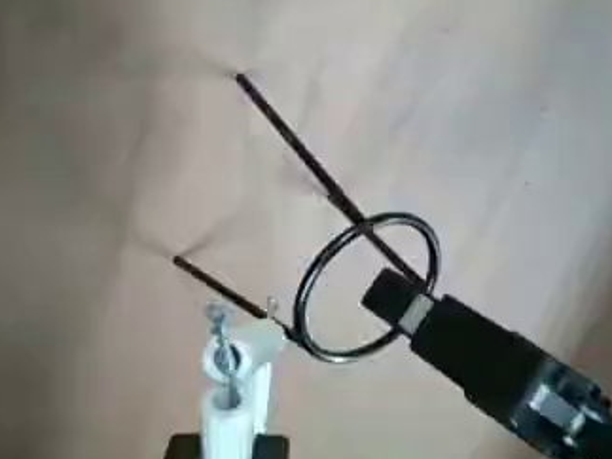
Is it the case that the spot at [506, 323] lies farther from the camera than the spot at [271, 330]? Yes
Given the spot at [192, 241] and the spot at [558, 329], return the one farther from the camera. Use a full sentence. Of the spot at [192, 241] and the spot at [558, 329], the more distant from the viewpoint is the spot at [558, 329].
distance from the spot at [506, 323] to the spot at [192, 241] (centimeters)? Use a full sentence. In the real scene, the spot at [506, 323] and the spot at [192, 241] are separated by 34.3 cm, point to point.
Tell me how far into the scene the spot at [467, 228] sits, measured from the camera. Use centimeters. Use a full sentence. From where the picture was taken, the spot at [467, 228] is about 56.4 cm away.
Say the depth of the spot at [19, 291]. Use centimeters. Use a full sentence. The range from the camera to the spot at [19, 291] is 38.7 cm.
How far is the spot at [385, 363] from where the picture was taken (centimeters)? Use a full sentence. The estimated depth of the spot at [385, 363] from the camera is 59.6 cm.
